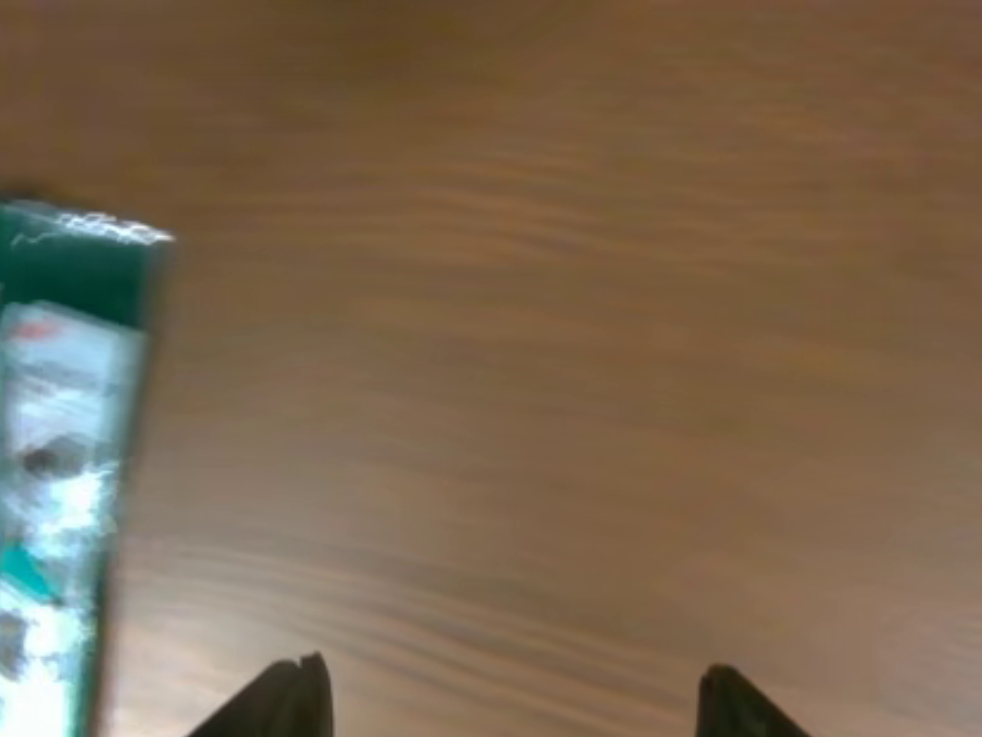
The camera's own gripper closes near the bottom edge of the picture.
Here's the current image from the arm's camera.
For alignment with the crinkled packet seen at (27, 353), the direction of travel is left.
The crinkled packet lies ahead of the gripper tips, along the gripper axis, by 26.9 cm.
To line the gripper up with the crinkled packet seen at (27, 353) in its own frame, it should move 22.1 cm to the left and 4.8 cm down.
